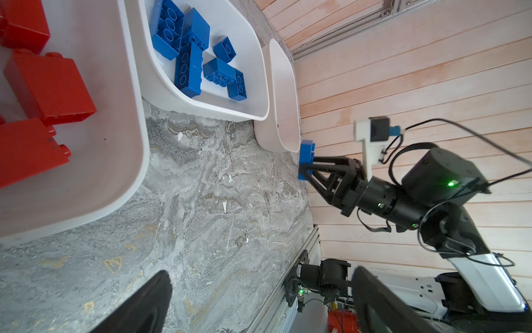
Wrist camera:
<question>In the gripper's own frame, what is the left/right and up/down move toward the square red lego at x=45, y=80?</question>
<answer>Approximately 14.9 cm left and 8.3 cm up.</answer>
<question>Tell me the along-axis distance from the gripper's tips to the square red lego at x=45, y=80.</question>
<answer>8.4 cm ahead.</answer>
